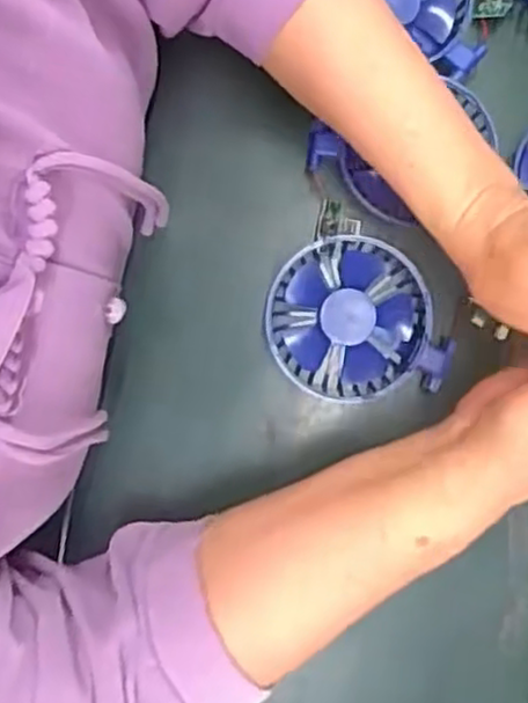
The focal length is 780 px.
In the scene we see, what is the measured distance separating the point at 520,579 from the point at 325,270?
0.656ft

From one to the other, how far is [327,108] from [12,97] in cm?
16.5

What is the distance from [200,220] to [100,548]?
0.608 ft

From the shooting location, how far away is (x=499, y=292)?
0.313 m

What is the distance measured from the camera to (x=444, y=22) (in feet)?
1.396

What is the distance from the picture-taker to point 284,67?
1.228 feet

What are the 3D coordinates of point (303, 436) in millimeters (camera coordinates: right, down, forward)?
(24, 45, 462)

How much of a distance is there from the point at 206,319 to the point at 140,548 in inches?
4.96

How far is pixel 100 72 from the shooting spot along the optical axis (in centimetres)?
30.4

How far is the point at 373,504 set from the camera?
13.73 inches

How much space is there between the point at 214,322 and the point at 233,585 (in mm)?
153

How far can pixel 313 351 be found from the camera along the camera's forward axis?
446mm

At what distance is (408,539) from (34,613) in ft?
0.511

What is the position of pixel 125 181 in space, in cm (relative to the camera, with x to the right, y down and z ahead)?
(-5.6, -7.0, 31.5)

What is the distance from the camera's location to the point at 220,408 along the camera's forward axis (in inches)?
18.42

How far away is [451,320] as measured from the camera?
455mm

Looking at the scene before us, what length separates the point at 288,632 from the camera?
14.33 inches

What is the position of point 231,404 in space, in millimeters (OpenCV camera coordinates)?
(-18, 27, 468)
